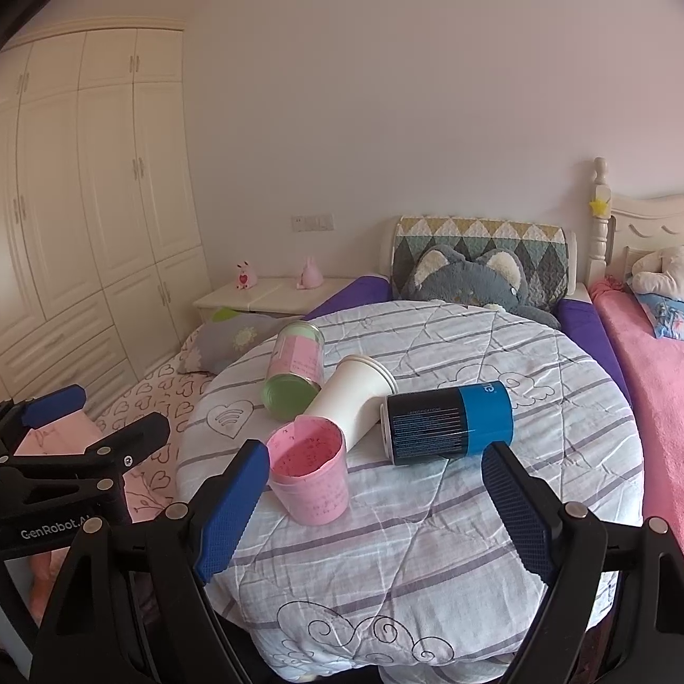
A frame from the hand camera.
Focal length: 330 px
If this photo were mirrored left-to-right, would the pink cup located at <310, 476> appear on the right or left of the blue-and-black can located at <449, 419>?

right

Suppose two copies of the blue-and-black can located at <449, 419> slid sideways at the same speed in opposite directions. Which way, left or right, is the one that exits the photo last going?

left

If you convert top-origin pixel y to y-up coordinates using y' = height - y, which has the larger y', the pink cup located at <310, 476> or the green-and-pink canister located at <296, 371>?

the green-and-pink canister

